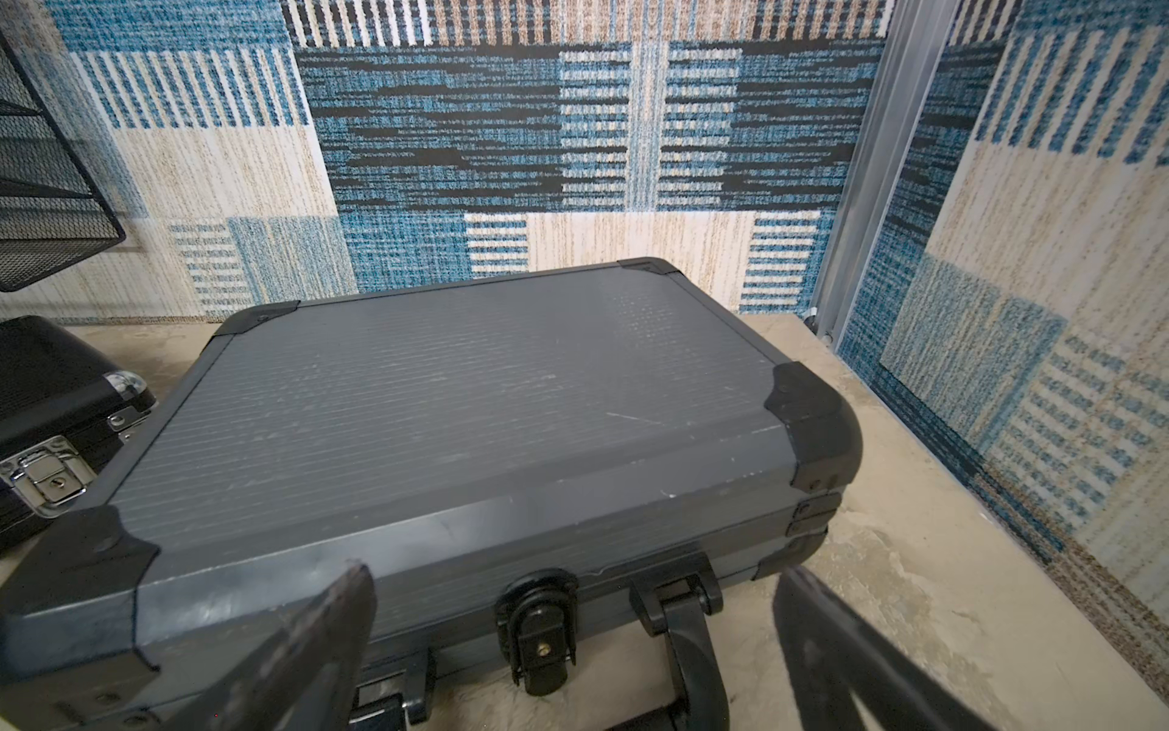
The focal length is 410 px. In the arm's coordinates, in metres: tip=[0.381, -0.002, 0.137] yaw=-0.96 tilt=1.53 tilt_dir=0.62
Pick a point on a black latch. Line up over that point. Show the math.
Black latch: at (537, 602)
Spot straight below the gripper: (582, 656)
Offset right in the image ≈ -0.018 m
Offset up in the image ≈ 0.034 m
Image right, in the arm's axes = (cos(yaw), sin(yaw)) = (cos(-0.96), sin(-0.96)) = (0.574, -0.819)
Image up, in the arm's axes = (-sin(yaw), cos(yaw)) = (0.819, 0.574)
Move = offset right · image right + offset up · image up = -0.018 · (0.574, -0.819) + 0.034 · (0.819, 0.574) = (0.018, 0.034) m
Target = tip + move = (0.381, -0.002) + (0.018, 0.034) = (0.399, 0.032) m
Length of the move = √(0.018² + 0.034²) = 0.038 m
Already lined up (within 0.02 m)? 0.038 ≥ 0.02, so no
